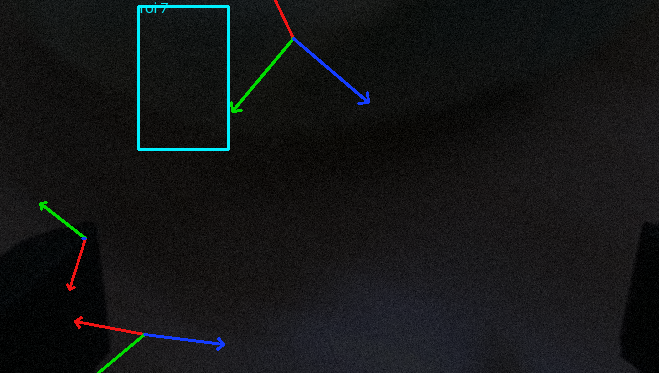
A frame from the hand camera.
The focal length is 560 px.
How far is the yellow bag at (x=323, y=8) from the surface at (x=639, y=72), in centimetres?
11.8
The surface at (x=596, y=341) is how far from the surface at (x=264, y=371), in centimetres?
7.8
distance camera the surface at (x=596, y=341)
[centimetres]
13.1
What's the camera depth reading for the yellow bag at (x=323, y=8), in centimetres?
9.5
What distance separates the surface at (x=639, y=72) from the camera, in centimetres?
16.7
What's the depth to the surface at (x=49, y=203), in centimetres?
14.1
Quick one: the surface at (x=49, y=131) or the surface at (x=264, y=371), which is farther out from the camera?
surface at (x=49, y=131)
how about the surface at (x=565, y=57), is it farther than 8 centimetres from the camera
Yes.
